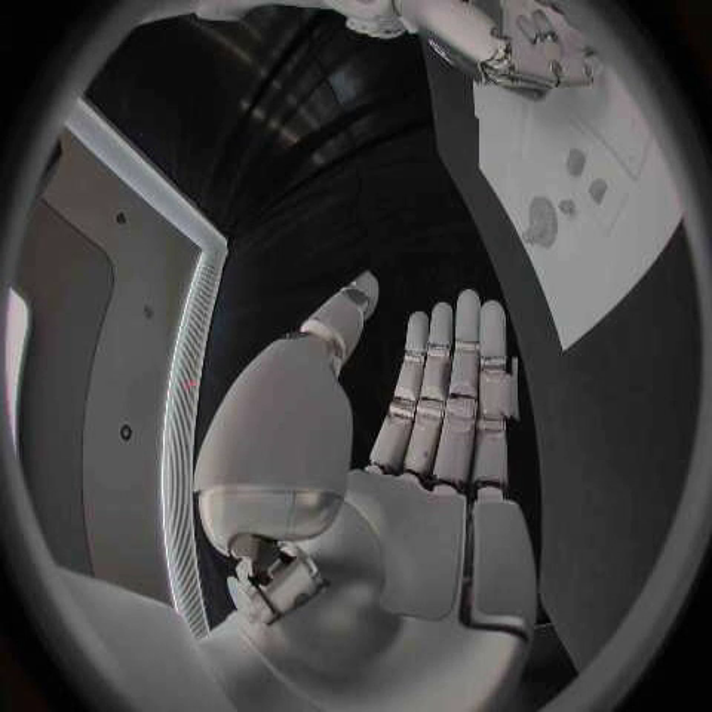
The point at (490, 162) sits eleven inches from the camera.
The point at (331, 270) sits thirty-three inches from the camera.
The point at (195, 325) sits forty-three inches from the camera.
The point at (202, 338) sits forty-five inches from the camera.
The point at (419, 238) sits twenty-eight inches from the camera.
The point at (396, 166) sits thirty-three inches from the camera.
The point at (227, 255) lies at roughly fifty-one inches from the camera.
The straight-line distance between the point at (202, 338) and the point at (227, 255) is twenty-two inches.
